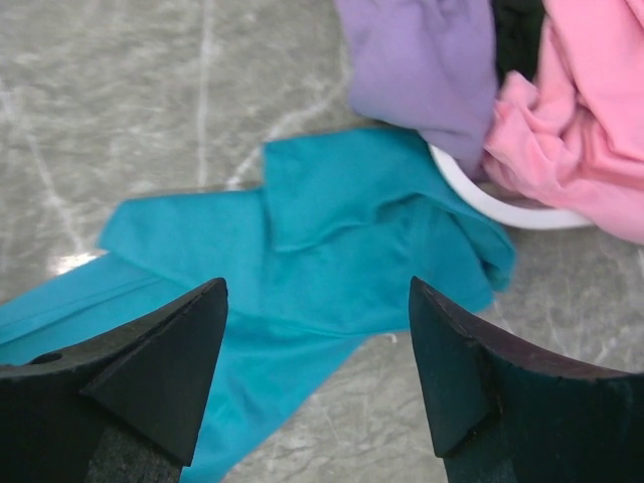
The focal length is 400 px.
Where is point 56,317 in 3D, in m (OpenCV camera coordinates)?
(-0.225, 0.064, 0.322)

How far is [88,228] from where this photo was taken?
1.097 ft

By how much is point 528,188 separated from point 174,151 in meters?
0.273

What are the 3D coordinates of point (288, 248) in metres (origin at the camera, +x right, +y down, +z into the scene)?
(-0.031, 0.006, 0.298)

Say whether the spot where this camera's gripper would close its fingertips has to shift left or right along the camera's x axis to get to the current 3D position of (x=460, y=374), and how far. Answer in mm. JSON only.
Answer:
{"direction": "right", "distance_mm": 34}

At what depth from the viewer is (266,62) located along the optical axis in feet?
1.087

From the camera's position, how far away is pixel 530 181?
241 millimetres

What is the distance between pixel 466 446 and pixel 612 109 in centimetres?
25.5

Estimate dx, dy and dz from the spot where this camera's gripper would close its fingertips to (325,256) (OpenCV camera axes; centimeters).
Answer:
(0.2, -0.6, 15.5)

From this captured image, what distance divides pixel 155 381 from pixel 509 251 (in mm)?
263

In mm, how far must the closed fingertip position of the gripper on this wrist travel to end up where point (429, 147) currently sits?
141

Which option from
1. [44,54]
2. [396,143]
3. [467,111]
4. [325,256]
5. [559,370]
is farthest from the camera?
[44,54]

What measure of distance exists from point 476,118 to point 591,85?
3.24 inches

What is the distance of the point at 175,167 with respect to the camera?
0.333 m

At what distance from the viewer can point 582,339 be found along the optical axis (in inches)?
13.15

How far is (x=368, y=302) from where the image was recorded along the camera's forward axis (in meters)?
0.305

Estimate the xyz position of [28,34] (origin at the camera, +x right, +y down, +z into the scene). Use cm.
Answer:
(-25.5, -17.3, 33.2)

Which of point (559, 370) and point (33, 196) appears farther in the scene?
point (33, 196)

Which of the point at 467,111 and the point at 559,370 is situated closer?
the point at 559,370

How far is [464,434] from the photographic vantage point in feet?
0.281

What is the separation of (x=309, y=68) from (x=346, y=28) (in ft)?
0.163

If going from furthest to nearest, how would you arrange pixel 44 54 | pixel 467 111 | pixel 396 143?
pixel 44 54 > pixel 396 143 > pixel 467 111

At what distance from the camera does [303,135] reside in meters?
0.332

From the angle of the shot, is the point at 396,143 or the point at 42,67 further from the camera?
the point at 42,67

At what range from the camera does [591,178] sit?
0.823 ft

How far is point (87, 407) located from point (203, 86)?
31.6cm

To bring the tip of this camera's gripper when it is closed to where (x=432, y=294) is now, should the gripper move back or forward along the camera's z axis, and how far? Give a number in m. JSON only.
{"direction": "back", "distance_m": 0.025}
